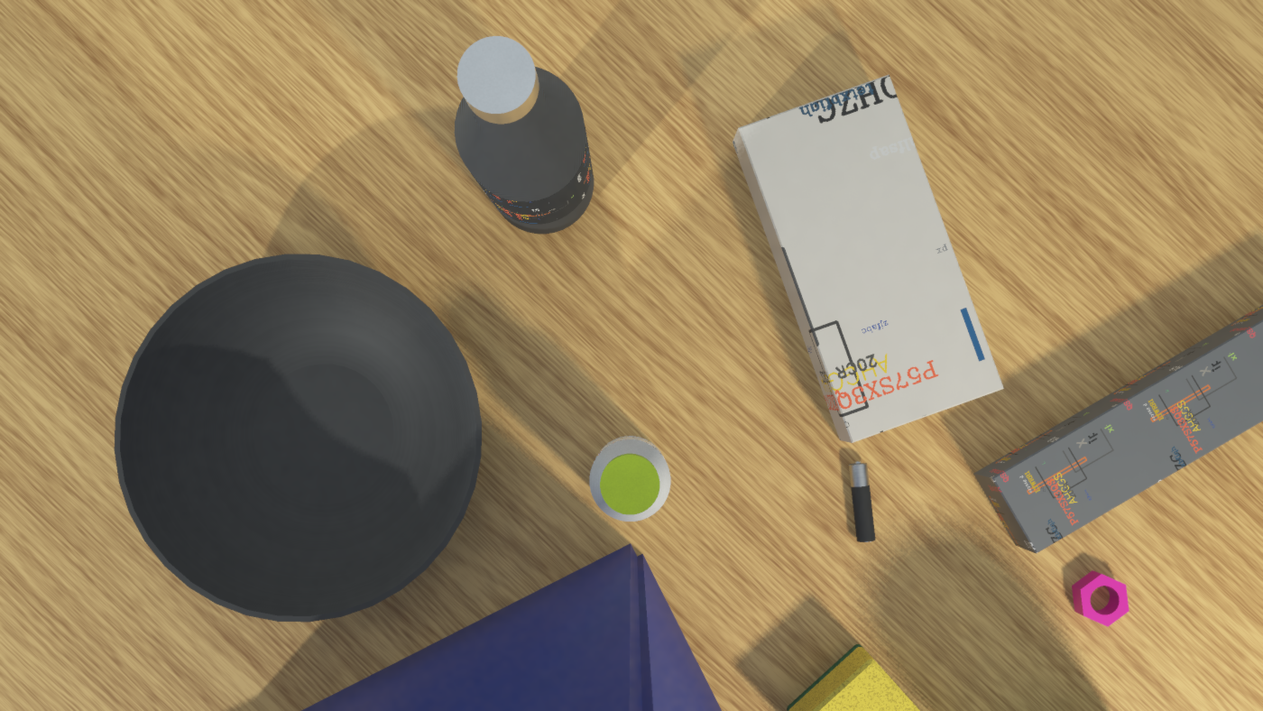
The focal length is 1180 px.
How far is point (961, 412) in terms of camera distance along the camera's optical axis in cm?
67.9

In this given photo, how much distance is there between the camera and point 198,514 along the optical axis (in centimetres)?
65.1

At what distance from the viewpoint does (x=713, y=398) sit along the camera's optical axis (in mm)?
679

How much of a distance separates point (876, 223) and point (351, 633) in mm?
374

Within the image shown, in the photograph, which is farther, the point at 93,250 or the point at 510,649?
the point at 93,250

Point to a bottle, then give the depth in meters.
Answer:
(630, 479), 0.591 meters

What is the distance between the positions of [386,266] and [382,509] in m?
0.139

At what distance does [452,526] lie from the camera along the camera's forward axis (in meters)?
0.620

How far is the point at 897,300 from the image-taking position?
25.29 inches

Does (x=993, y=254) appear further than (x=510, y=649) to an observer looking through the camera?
Yes

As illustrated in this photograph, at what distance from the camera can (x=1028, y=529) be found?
0.641 meters

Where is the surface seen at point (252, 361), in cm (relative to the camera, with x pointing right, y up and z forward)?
(-21.5, -0.3, 67.1)

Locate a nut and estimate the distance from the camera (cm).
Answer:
[1113, 604], 66.7 cm

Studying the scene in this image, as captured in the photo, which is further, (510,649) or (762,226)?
(762,226)

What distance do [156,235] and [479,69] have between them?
318 millimetres

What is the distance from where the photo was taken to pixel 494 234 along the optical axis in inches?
26.85

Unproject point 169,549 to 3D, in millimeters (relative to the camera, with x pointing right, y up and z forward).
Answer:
(-245, -102, 626)

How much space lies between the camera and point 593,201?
0.683 metres

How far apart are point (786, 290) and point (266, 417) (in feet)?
1.002
